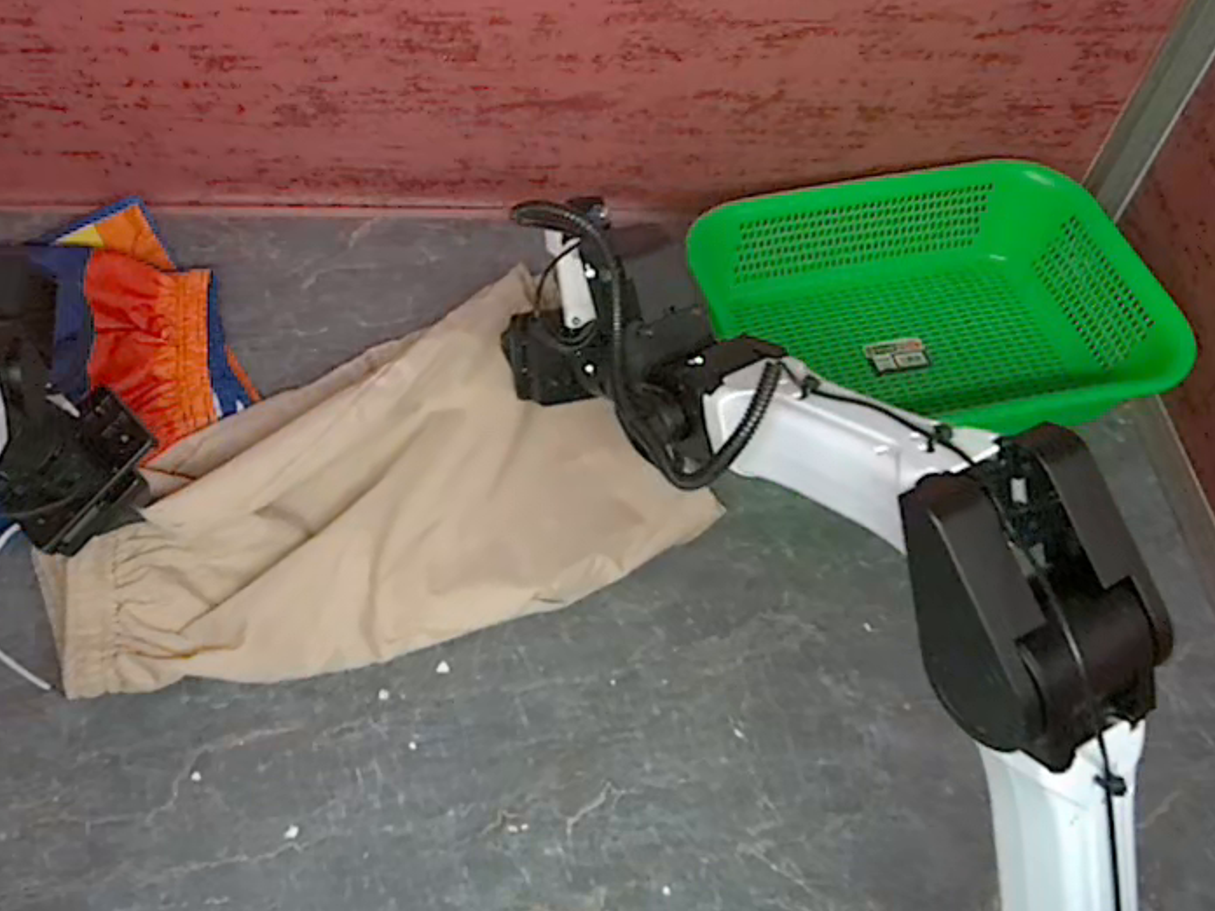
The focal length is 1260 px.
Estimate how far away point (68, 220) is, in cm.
122.8
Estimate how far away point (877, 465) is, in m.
0.621
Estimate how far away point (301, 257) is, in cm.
121.4
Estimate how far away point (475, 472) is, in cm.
103.4
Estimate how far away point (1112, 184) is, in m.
1.207
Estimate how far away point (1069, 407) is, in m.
0.940
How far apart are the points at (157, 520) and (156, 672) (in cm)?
10.5
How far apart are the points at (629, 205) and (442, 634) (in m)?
0.526
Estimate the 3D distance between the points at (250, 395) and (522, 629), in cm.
30.6
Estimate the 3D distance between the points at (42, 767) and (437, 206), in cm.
64.0
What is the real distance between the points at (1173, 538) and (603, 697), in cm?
49.7
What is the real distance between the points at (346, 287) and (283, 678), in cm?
40.4
